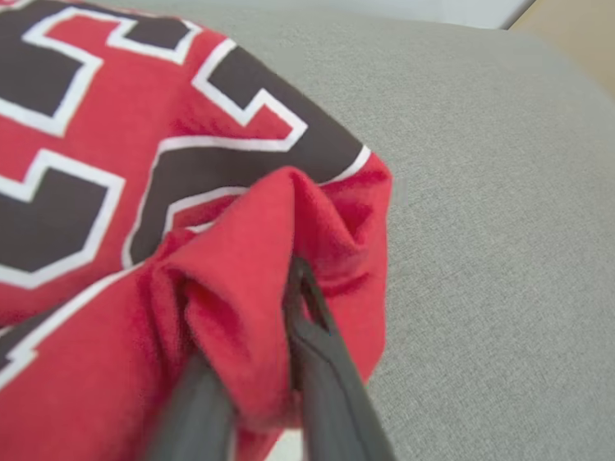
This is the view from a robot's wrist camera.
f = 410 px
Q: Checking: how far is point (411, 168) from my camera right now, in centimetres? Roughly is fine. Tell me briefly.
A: The z-distance from the camera to point (411, 168) is 25 centimetres.
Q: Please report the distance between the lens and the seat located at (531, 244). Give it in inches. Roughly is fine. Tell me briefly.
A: Relative to the camera, the seat located at (531, 244) sits at a depth of 11 inches.
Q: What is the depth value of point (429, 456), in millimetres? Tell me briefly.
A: From the lens, point (429, 456) is about 166 millimetres away.
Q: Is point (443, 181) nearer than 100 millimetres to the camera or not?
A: no
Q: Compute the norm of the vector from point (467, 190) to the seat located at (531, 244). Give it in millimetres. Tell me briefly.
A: The estimated distance from the seat located at (531, 244) to point (467, 190) is 54 millimetres.
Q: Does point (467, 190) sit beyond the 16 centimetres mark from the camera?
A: yes
